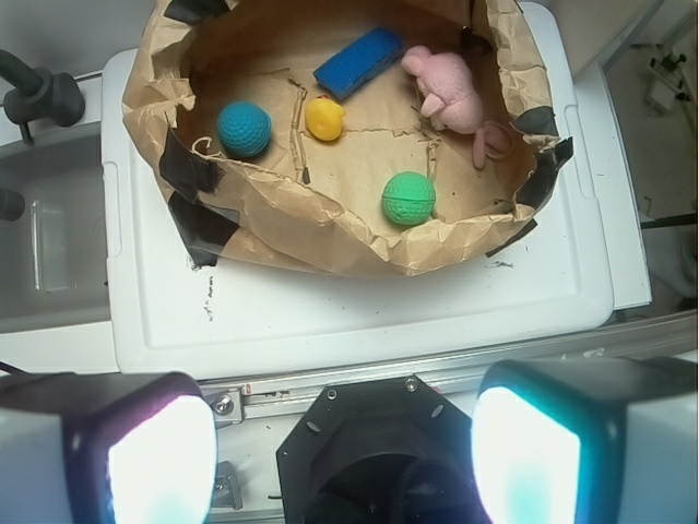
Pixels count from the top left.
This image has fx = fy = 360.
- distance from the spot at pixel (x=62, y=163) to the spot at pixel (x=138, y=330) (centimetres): 18.2
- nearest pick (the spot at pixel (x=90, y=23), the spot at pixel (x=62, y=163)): spot at pixel (x=90, y=23)
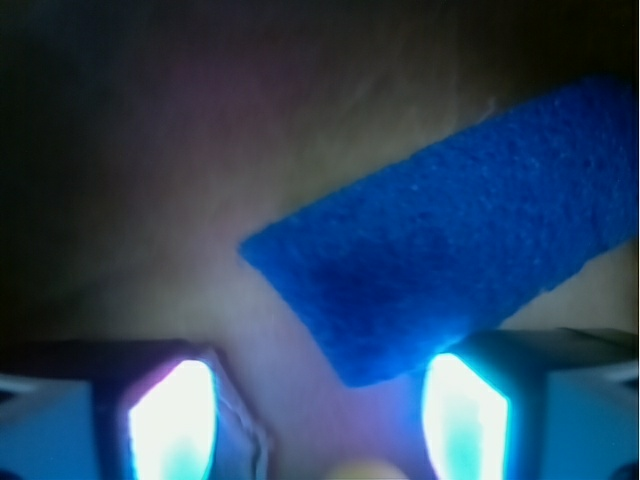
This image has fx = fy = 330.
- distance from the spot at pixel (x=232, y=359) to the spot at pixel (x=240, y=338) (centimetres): 0.4
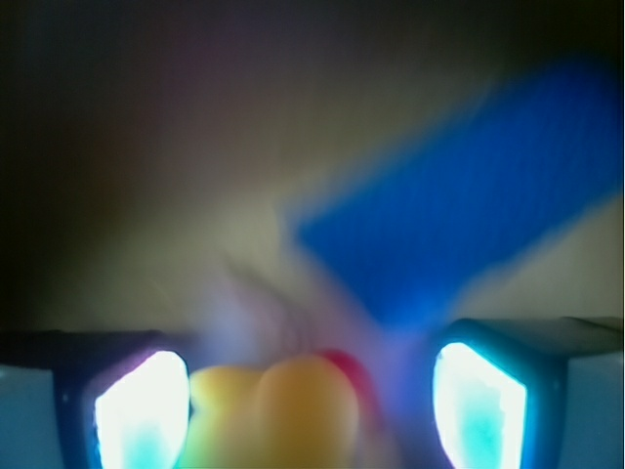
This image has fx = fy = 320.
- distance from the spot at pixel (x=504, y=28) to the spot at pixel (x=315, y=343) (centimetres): 8.5
